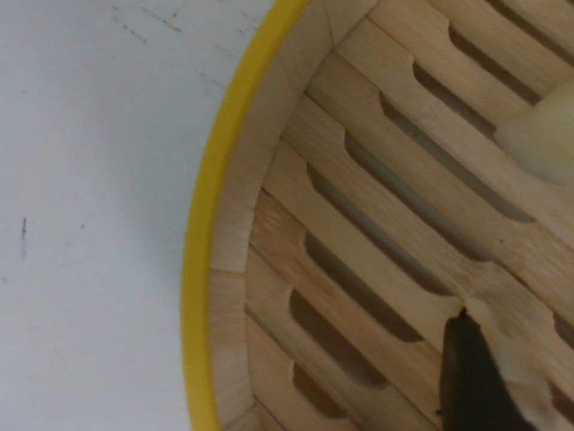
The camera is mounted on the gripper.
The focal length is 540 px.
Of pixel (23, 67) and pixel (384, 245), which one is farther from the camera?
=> pixel (23, 67)
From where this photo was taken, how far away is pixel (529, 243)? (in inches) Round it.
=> 5 inches
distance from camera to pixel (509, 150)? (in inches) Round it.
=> 6 inches
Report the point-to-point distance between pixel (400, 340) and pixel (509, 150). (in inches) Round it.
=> 2 inches
